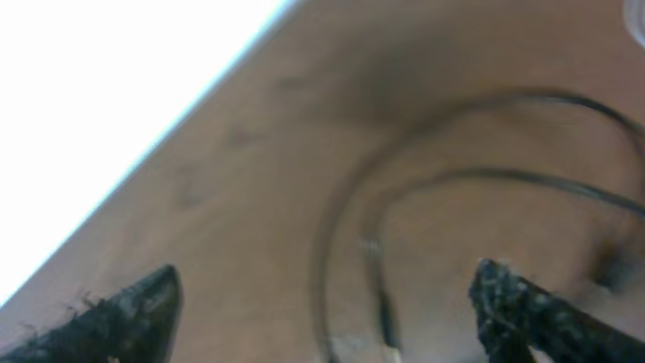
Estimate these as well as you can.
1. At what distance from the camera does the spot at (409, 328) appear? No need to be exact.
about 0.25 metres
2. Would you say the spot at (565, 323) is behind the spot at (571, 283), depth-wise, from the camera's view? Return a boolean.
false
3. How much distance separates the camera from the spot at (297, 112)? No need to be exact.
about 0.32 metres
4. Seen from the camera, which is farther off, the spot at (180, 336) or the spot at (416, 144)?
the spot at (180, 336)
